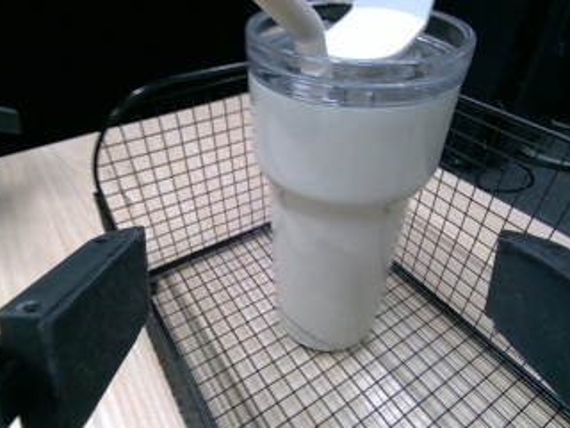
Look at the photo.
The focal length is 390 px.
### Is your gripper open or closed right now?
It's open.

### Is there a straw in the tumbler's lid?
Yes, a straw is sticking into the lid.

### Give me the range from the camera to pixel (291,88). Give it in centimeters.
approx. 15.5 centimeters

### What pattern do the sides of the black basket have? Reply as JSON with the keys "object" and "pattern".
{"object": "black basket", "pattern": "wire grid"}

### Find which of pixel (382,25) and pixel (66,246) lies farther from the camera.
pixel (66,246)

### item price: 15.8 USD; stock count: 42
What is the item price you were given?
15.8 USD

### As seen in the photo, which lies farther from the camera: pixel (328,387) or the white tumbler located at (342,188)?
pixel (328,387)

